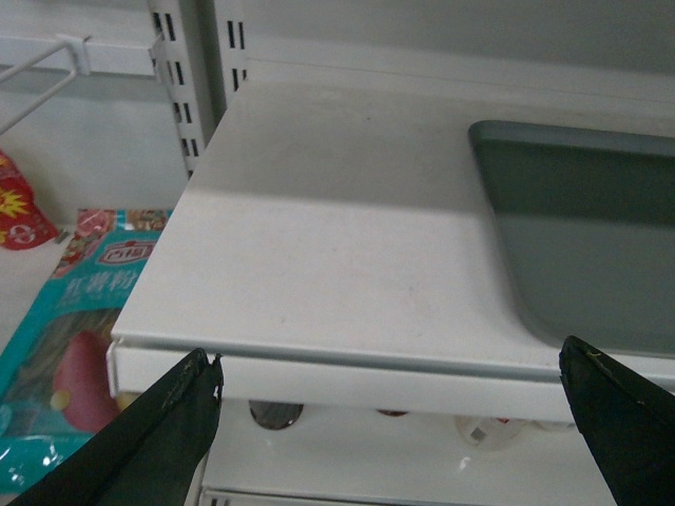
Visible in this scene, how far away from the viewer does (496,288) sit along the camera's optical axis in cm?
28.6

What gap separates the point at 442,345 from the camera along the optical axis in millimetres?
251

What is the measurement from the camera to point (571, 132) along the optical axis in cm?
41.9

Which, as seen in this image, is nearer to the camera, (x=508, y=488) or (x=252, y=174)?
(x=252, y=174)

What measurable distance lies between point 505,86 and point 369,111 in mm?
161

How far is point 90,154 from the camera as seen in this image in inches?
21.74

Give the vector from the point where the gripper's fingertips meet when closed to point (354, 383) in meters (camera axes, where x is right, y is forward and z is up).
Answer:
(-0.003, 0.141, -0.047)

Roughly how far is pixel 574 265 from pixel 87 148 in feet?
1.877

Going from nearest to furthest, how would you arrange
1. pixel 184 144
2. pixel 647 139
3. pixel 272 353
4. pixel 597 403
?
1. pixel 597 403
2. pixel 272 353
3. pixel 647 139
4. pixel 184 144

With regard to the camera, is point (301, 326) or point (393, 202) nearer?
point (301, 326)

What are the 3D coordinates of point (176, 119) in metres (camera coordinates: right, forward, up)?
(-0.207, 0.524, 0.175)

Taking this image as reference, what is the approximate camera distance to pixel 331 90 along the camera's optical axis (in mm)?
477

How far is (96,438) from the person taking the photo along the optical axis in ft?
0.232

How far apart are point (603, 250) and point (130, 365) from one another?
0.332 metres

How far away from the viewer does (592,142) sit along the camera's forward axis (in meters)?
0.422

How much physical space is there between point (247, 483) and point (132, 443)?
0.464 meters

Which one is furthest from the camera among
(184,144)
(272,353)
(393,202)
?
(184,144)

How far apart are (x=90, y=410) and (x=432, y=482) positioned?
373 mm

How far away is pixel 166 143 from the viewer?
54.6cm

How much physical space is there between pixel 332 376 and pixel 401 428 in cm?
32.5

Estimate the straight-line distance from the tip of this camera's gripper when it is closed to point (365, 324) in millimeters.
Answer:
159

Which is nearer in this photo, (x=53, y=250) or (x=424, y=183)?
(x=424, y=183)

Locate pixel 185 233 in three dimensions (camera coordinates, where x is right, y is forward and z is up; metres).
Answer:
(-0.113, 0.303, 0.020)

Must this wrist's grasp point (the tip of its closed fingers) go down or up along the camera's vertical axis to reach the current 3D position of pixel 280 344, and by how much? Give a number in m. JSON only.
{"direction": "down", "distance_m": 0.025}

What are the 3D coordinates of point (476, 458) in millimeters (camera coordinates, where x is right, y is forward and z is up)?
(158, 504, -236)

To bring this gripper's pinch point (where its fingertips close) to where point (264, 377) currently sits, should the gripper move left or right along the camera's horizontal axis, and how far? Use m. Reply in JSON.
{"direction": "left", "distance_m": 0.054}

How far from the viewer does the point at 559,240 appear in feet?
1.046
